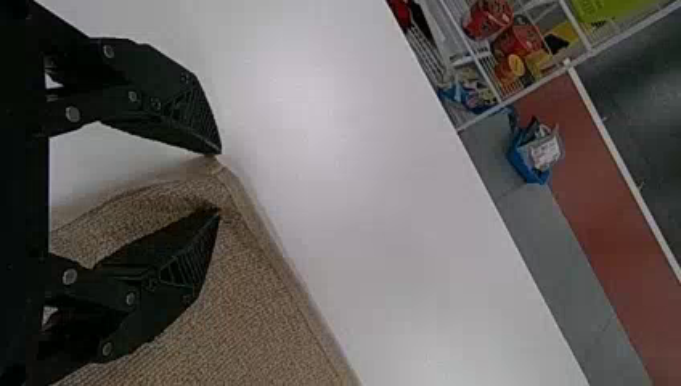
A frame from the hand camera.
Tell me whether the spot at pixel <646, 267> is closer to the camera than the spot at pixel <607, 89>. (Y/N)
Y

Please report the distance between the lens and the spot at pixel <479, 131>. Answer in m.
1.64

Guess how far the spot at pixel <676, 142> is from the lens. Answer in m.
2.91

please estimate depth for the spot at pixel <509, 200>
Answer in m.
1.61

